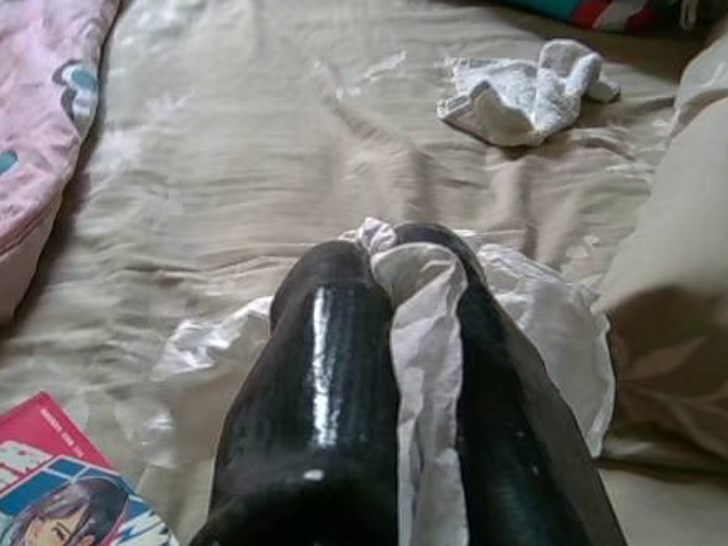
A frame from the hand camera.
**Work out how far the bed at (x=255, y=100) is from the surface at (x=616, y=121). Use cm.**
~37.2 cm

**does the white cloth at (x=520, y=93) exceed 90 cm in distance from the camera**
No

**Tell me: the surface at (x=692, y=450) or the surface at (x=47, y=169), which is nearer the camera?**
The surface at (x=692, y=450)

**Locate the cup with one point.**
This photo doesn't show any cup.

